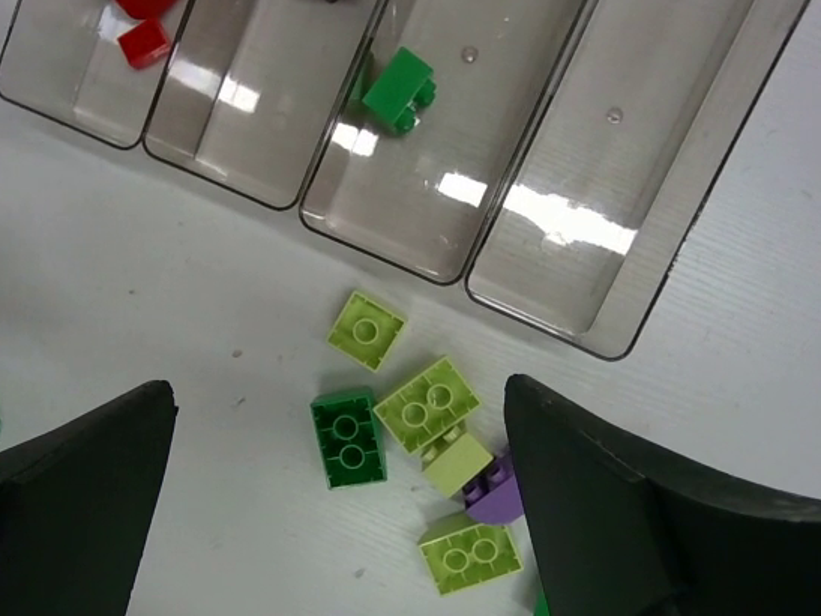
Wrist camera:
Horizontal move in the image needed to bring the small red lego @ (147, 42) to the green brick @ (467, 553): right.
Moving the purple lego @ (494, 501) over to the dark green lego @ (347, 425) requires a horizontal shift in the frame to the left.
